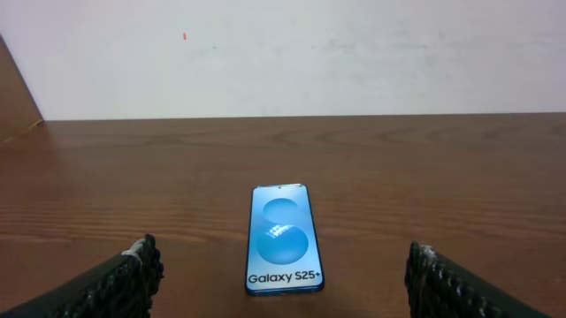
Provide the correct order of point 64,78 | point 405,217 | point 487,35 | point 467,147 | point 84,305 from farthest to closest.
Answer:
point 64,78
point 487,35
point 467,147
point 405,217
point 84,305

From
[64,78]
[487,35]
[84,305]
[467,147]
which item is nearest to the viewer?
[84,305]

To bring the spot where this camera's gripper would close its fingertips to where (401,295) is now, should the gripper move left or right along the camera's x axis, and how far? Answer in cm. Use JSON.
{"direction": "right", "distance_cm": 10.7}

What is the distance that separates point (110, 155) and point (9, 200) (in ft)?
0.469

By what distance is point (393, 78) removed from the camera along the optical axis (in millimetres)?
575

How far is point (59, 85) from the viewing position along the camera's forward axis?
1.941 ft

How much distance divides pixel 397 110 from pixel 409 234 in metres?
0.357

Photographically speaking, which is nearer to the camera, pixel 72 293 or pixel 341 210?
pixel 72 293

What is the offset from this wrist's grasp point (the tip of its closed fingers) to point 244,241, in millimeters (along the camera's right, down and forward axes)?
(-44, 58, 226)

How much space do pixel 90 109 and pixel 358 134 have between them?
22.38 inches

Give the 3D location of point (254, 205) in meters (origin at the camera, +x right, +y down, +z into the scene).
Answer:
(-0.039, 0.058, 0.361)

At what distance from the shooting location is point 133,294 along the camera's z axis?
0.081 metres

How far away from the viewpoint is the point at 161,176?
1.434 ft

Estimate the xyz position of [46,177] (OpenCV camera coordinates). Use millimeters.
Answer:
(-370, 29, 441)

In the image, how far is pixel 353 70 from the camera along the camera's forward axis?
1.866 feet

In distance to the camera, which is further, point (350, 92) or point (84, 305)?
point (350, 92)

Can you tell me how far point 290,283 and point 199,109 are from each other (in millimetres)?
456

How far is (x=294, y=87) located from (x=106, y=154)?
0.368 metres

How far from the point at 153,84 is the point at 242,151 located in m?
0.260

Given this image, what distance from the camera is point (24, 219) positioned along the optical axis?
36.1 cm

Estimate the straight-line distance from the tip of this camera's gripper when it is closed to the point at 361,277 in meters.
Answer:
0.213

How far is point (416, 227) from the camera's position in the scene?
0.332m

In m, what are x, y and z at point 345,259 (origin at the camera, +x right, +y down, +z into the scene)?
(0.062, 0.104, 0.297)

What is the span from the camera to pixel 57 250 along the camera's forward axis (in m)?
0.316

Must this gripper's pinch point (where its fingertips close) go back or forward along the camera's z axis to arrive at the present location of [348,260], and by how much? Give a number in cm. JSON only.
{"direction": "forward", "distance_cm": 20.1}

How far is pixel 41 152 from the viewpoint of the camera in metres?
0.512

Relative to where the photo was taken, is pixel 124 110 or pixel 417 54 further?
pixel 124 110
